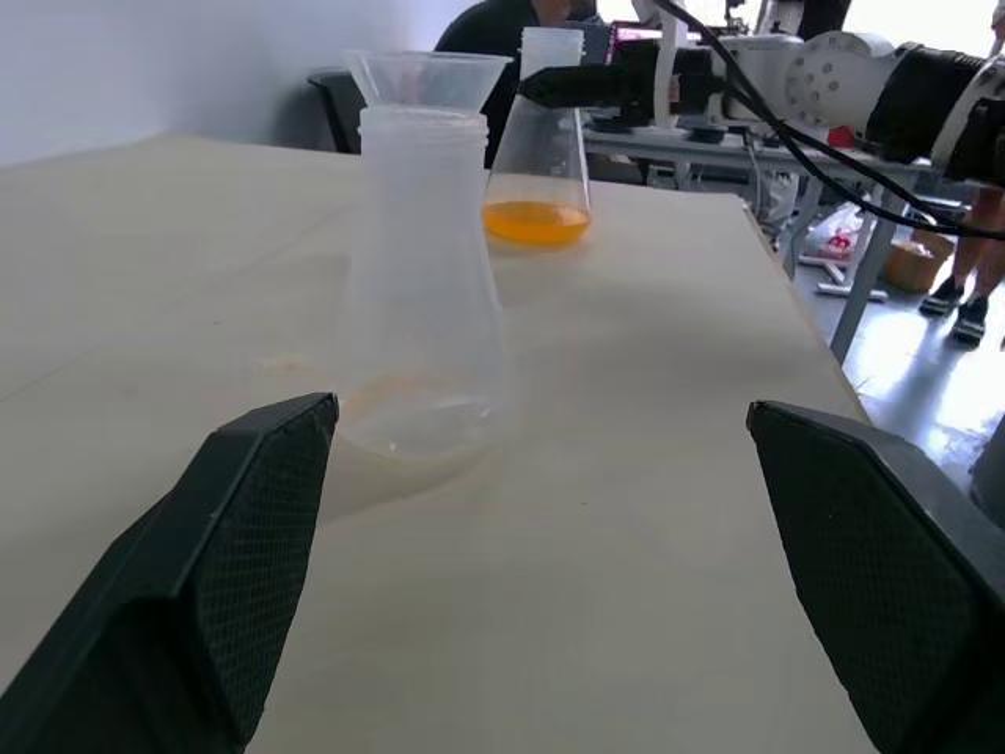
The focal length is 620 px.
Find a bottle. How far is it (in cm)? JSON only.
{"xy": [539, 181], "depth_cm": 45.1}
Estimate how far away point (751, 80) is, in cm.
37.4
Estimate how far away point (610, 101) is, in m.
0.40
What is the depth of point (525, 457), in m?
0.26
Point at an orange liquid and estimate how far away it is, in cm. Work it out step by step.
Position in the image: (542, 223)
Opposite edges: (533, 244), (538, 202)
Apparent span = sqrt((538 - 533)**2 + (244 - 202)**2) = 42 px
Actual span ~ 3.3 cm
Distance = focal length * actual span / apparent span = 620 * 3.3 / 42 = 48.7 cm
